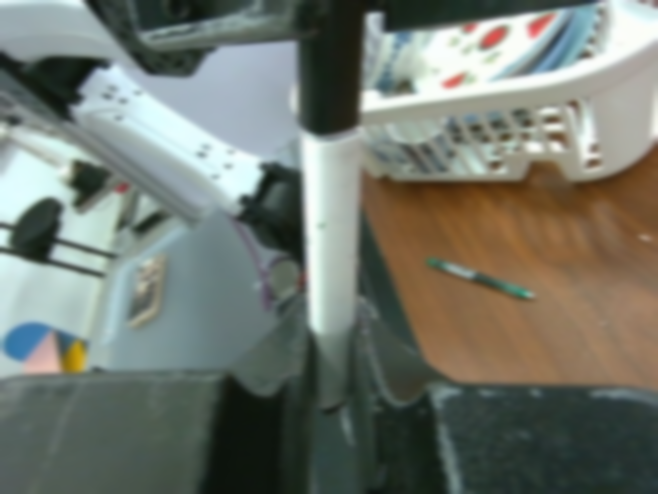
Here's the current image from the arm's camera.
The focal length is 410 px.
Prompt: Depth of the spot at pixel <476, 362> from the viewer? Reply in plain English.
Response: The camera is separated from the spot at pixel <476, 362> by 37.9 cm.

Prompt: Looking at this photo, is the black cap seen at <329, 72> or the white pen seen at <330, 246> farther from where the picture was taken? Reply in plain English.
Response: Of the two, the black cap seen at <329, 72> and the white pen seen at <330, 246>, the farther is the white pen.

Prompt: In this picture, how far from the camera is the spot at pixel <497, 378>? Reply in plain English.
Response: In camera coordinates, the spot at pixel <497, 378> has a depth of 36.2 cm.

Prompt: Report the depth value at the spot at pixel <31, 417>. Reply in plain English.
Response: The estimated depth of the spot at pixel <31, 417> from the camera is 3.2 cm.

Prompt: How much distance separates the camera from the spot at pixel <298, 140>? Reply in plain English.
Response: In camera coordinates, the spot at pixel <298, 140> has a depth of 76.9 cm.

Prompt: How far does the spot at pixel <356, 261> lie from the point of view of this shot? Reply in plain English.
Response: The distance from the camera to the spot at pixel <356, 261> is 10.1 cm.

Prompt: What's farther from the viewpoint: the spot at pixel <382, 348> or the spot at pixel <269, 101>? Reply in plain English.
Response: When the spot at pixel <382, 348> and the spot at pixel <269, 101> are compared by camera distance, the farther is the spot at pixel <269, 101>.

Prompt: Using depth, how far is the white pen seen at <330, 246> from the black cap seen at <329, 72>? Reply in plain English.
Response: Taking depth into account, the white pen seen at <330, 246> and the black cap seen at <329, 72> are 3.8 cm apart.

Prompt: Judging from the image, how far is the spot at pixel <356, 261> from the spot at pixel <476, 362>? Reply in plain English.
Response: Going straight from the spot at pixel <356, 261> to the spot at pixel <476, 362> covers 32.2 cm.

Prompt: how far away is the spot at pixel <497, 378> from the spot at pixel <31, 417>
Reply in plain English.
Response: The spot at pixel <31, 417> and the spot at pixel <497, 378> sit about 38.4 cm from each other.

